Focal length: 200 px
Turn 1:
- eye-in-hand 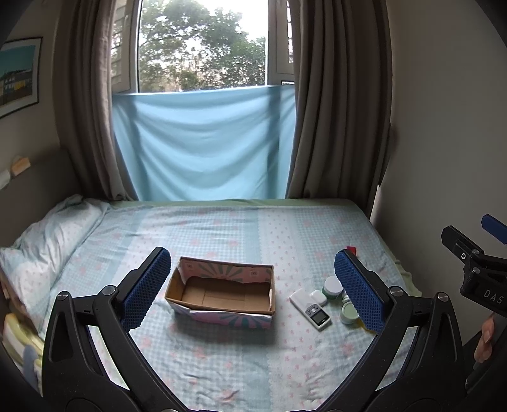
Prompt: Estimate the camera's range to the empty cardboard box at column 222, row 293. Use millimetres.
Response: 598

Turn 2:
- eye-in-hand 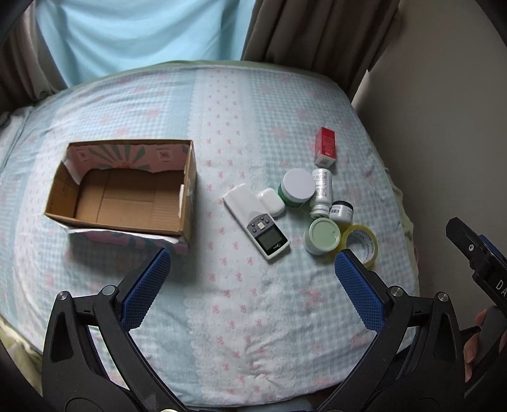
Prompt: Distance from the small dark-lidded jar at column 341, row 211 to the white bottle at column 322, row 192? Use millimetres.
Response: 58

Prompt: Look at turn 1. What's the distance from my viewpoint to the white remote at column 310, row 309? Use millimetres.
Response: 527

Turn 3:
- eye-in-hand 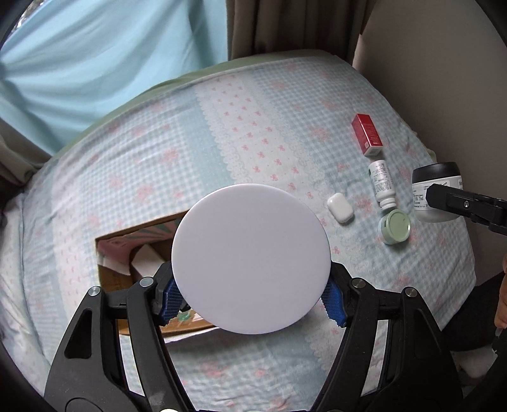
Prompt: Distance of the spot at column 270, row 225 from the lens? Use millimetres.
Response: 80

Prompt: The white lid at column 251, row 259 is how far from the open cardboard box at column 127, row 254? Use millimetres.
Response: 374

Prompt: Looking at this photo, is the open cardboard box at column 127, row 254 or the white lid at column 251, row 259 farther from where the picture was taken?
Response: open cardboard box

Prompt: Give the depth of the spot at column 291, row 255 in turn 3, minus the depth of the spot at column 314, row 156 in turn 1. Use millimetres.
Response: -937

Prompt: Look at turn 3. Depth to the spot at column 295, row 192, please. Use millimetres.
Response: 391

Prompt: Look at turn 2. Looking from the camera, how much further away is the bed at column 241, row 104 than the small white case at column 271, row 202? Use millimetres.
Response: 133

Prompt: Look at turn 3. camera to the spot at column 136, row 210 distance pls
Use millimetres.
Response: 385

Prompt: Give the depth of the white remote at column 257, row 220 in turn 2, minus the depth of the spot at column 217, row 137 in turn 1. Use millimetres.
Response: -781

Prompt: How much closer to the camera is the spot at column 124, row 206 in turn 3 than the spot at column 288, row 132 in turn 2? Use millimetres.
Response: 120

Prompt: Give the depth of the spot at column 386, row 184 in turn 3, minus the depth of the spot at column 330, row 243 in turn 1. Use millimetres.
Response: -449

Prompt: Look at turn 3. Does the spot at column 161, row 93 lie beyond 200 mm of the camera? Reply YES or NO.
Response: YES

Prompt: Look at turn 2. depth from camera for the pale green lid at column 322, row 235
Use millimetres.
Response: 362

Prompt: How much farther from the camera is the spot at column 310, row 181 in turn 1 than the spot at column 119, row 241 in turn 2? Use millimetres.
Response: 809

